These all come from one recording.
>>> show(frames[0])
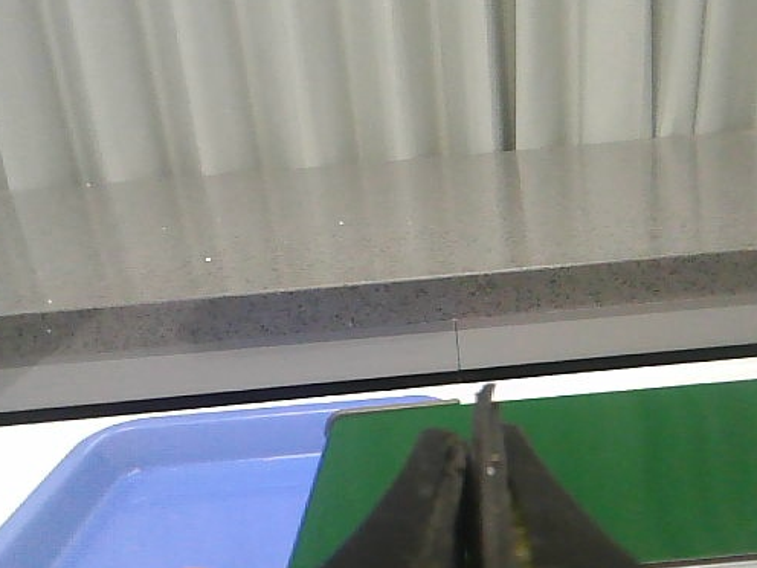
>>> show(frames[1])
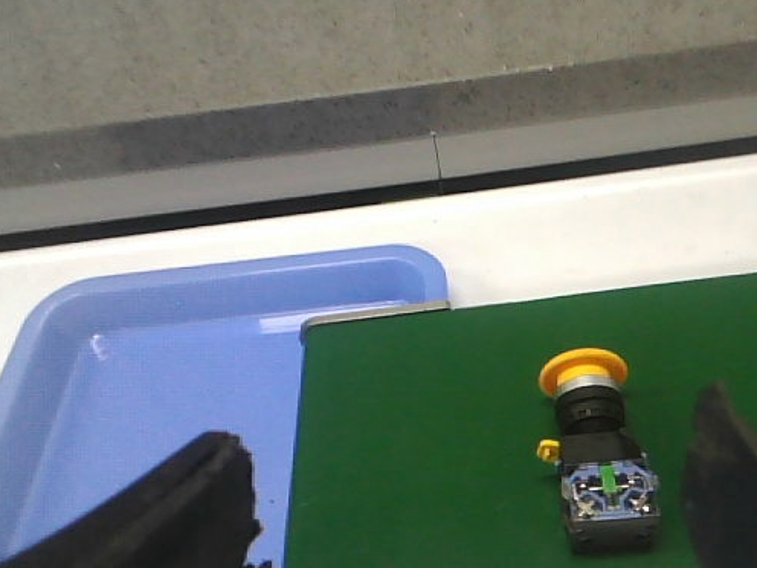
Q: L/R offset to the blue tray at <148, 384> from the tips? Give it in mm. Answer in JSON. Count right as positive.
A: {"right_mm": -191}
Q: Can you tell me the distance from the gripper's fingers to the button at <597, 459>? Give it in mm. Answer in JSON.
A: {"estimate_mm": 192}
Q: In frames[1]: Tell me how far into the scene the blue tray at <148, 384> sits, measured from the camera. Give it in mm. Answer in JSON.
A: {"estimate_mm": 463}
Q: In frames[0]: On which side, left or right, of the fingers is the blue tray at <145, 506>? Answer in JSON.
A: {"estimate": "left"}
